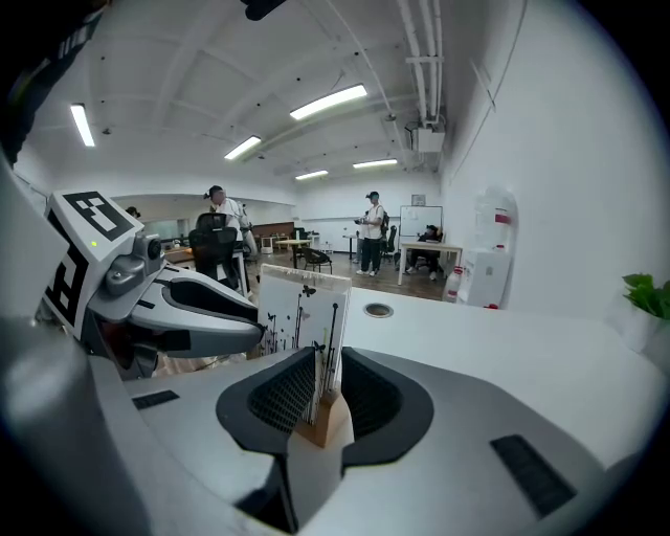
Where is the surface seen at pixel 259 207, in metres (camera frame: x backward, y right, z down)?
(-5.061, -2.596, -2.093)

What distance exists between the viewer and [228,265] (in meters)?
1.479

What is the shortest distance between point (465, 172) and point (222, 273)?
3.296 metres

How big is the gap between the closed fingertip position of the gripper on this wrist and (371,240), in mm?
3086

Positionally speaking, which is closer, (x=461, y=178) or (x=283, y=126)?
(x=461, y=178)

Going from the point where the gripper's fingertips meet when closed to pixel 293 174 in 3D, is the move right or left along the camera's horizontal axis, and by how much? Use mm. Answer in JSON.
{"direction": "left", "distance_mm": 1385}

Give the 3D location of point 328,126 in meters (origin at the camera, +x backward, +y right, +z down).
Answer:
(-2.475, -0.105, -2.740)

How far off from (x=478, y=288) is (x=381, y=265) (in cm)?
302.8

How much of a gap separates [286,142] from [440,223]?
13.528ft

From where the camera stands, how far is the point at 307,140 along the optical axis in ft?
10.303

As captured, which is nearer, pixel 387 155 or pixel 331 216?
pixel 387 155

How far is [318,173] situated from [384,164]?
1.911 meters

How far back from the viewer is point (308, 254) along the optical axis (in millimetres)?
2688

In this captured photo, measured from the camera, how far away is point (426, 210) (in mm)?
3579

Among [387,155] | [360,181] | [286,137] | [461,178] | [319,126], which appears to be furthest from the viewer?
[360,181]

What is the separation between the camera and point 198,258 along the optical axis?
1.225 meters

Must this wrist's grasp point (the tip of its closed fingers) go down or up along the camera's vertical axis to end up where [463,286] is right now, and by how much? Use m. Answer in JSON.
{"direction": "down", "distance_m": 0.095}

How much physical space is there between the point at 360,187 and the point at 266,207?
10.639 ft

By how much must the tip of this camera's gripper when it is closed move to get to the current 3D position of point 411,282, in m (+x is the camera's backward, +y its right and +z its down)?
(-2.535, 1.390, 0.200)

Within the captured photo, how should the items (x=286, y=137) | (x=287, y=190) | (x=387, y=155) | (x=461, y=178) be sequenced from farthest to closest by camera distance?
(x=287, y=190) → (x=387, y=155) → (x=286, y=137) → (x=461, y=178)

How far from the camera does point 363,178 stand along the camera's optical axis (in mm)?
4565

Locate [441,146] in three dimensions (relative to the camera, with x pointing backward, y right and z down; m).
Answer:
(-2.256, 2.061, -2.337)

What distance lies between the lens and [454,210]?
235.1 cm

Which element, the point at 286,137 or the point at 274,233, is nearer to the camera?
the point at 286,137

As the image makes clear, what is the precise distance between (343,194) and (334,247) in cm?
179.1

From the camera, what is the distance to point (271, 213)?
17.003ft

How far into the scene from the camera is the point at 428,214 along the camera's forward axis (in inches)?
140.39
